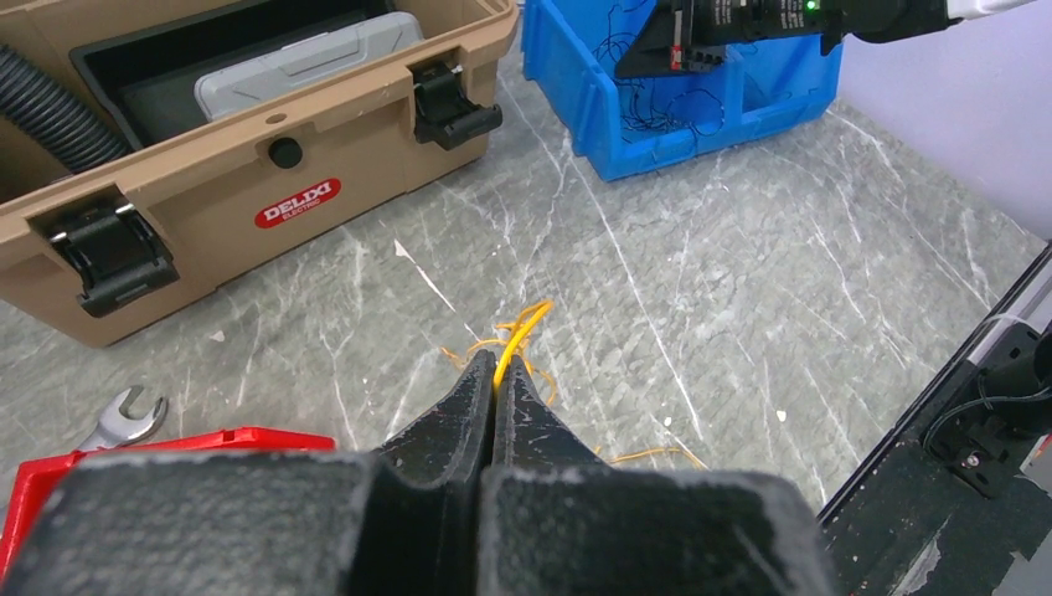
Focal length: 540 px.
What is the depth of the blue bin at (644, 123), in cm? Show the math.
True span ≈ 34.1 cm
Opposite edges: (542, 90), (835, 90)
Span in pixels = 835 − 542 = 293 px
Depth = focal length × true span / span in pixels = 540 × 34.1 / 293 = 62.8 cm
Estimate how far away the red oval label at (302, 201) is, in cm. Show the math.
True span ≈ 7.8 cm
Opposite edges: (255, 223), (340, 184)
Span in pixels = √((340 − 255)² + (223 − 184)²) = 94 px
Depth = focal length × true span / span in pixels = 540 × 7.8 / 94 = 44.8 cm
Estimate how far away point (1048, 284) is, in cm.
57.9
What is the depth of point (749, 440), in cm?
46.4
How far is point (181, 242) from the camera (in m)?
0.408
